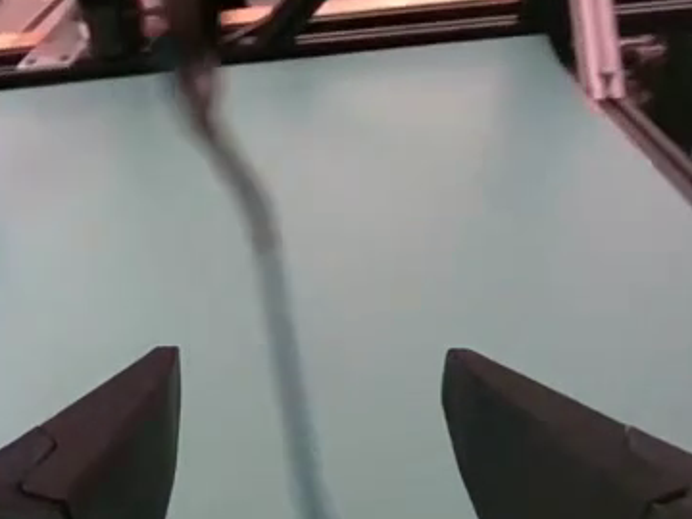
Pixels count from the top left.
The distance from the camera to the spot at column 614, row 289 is 0.304 m.
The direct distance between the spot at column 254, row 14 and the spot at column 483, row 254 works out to 0.378 m.
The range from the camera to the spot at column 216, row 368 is 0.266 m.
